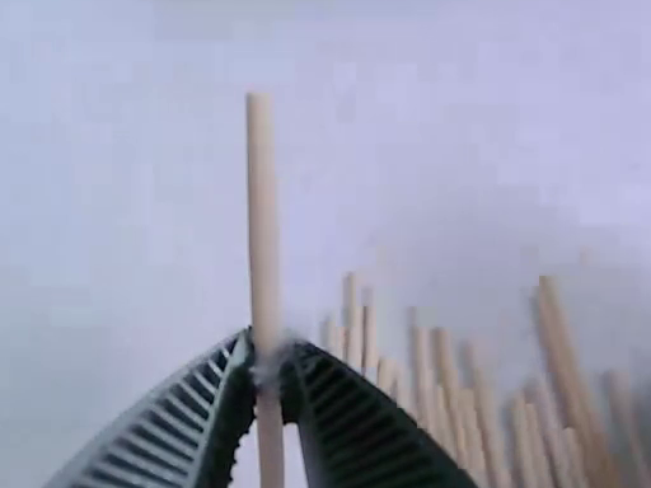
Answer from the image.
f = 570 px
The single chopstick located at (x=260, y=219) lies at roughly 4.9 in from the camera.
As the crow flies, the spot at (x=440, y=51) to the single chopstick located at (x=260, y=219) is 9.3 in.
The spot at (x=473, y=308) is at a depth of 10.5 in.
